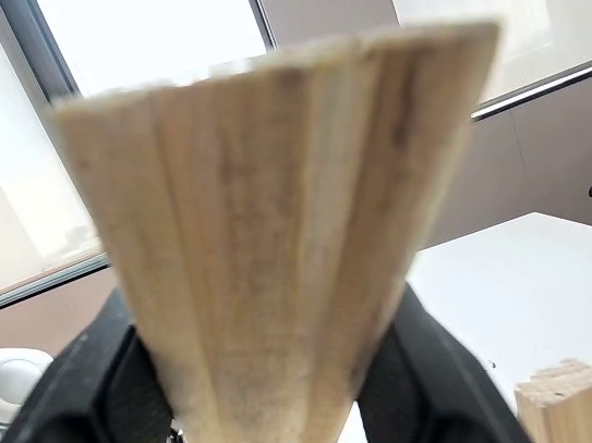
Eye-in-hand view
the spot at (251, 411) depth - 6.8 cm
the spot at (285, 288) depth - 5.6 cm
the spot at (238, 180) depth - 4.8 cm
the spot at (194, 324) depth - 5.8 cm
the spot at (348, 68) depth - 4.4 cm
